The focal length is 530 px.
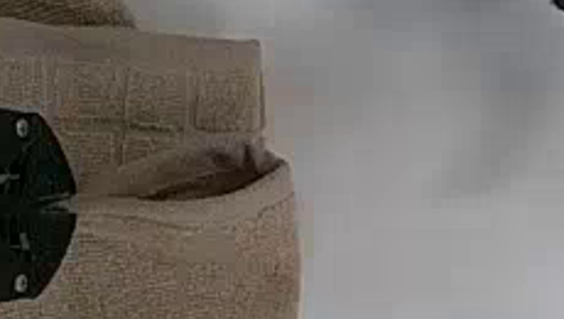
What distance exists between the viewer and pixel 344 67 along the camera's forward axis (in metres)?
0.29

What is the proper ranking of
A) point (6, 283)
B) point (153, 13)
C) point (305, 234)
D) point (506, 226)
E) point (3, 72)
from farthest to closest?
1. point (506, 226)
2. point (305, 234)
3. point (153, 13)
4. point (3, 72)
5. point (6, 283)

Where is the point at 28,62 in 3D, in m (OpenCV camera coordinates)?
(-0.104, -0.039, 0.214)

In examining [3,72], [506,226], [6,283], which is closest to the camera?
[6,283]

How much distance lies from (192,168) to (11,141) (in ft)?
0.30

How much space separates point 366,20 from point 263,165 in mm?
103

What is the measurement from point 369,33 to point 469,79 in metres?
0.07

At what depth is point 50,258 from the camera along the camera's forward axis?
0.559 feet

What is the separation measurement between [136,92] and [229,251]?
79 mm

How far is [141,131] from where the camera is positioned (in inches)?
8.99

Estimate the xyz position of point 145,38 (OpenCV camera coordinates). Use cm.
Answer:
(-5.9, -5.2, 22.9)

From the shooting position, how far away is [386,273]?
1.035 ft

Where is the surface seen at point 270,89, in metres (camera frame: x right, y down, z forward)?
(-0.006, -0.035, 0.274)

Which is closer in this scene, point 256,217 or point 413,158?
point 256,217

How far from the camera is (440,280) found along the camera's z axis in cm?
33.2

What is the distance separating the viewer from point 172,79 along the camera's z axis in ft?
0.76

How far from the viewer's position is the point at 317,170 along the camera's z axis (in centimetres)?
28.9

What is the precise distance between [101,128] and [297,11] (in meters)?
0.12

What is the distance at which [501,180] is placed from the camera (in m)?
0.34

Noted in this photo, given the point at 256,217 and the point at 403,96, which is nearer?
the point at 256,217

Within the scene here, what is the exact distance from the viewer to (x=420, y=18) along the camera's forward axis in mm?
305

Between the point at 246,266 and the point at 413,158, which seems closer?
the point at 246,266

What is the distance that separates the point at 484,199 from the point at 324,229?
0.11 meters
